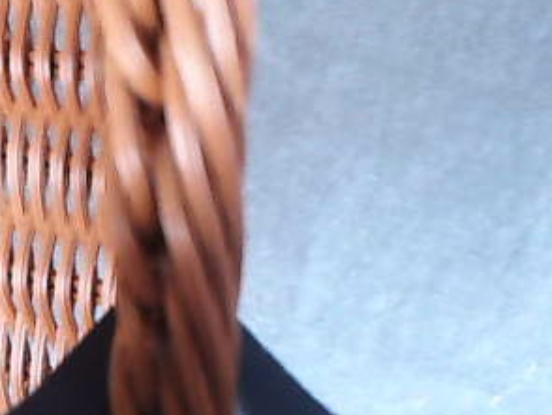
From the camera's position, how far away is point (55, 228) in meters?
0.171

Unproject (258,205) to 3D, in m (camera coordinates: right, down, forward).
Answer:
(-0.007, -0.001, 0.339)

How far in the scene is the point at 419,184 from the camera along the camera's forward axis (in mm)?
333

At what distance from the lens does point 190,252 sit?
8.4cm

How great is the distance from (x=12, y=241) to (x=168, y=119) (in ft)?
0.345

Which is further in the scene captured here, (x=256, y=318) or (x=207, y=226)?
(x=256, y=318)

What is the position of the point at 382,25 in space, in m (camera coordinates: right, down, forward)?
(0.040, -0.069, 0.324)

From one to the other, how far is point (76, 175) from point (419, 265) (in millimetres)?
198

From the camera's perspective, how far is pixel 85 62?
0.163m

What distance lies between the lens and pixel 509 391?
0.346m

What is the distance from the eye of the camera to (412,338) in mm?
345

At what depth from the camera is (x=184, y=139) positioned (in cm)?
8.2

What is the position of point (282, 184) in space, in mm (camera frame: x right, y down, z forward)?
(3, -9, 337)

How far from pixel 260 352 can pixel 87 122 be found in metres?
0.075

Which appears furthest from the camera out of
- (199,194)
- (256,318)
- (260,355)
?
(256,318)

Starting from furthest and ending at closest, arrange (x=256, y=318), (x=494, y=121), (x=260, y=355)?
(x=256, y=318) > (x=494, y=121) > (x=260, y=355)

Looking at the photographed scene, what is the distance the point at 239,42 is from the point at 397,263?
0.266 meters

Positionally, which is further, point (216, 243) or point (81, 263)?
point (81, 263)

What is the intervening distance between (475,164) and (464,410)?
0.097 m

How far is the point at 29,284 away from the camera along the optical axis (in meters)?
0.176

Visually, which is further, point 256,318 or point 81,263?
point 256,318

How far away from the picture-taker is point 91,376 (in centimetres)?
9.9

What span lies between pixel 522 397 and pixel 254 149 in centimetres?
14.0
